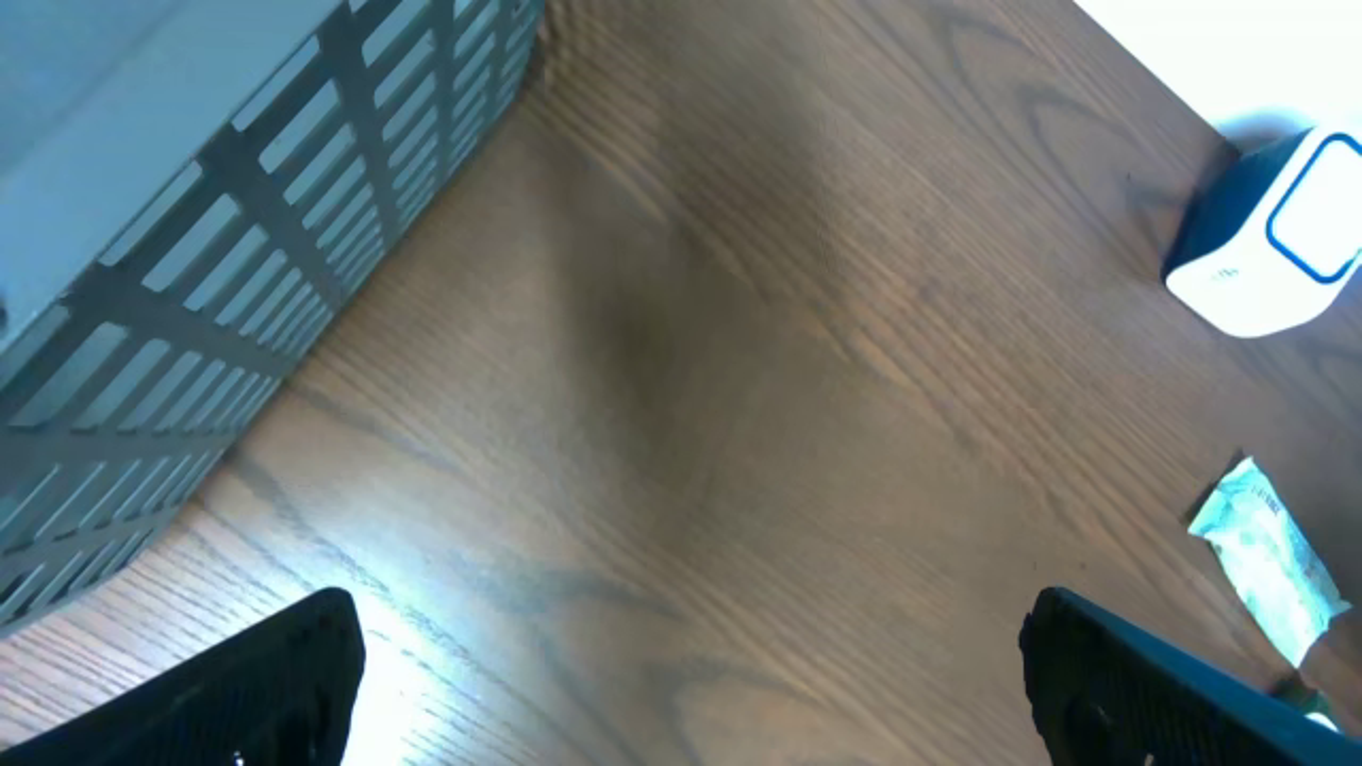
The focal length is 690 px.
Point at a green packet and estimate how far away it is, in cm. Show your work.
Pixel: (1273, 567)
Edges: (1216, 488), (1322, 632)
Span in pixels = √((1322 - 1216)² + (632 - 488)²) = 179 px
True span ≈ 13.3 cm
Distance from the camera = focal length × true span / span in pixels = 690 × 13.3 / 179 = 51.3 cm
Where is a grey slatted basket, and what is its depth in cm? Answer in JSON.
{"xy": [143, 369], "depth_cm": 18.1}
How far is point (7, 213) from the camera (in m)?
0.118
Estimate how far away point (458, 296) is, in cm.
37.1
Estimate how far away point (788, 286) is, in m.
0.423
